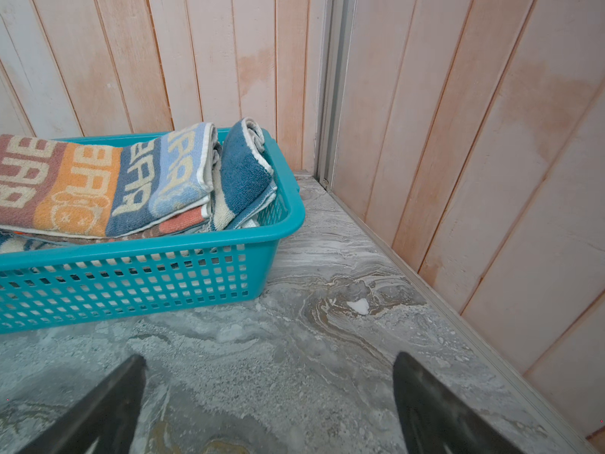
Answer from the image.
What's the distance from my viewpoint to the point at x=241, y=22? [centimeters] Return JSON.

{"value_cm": 37.8}

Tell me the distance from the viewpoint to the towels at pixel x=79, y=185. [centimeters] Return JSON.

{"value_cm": 26.2}

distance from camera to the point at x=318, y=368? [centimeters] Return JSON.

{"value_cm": 21.5}

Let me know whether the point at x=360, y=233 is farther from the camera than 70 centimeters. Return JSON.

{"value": false}

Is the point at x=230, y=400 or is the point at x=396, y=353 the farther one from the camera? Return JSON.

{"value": "point at x=396, y=353"}

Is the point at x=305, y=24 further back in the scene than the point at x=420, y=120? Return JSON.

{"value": true}

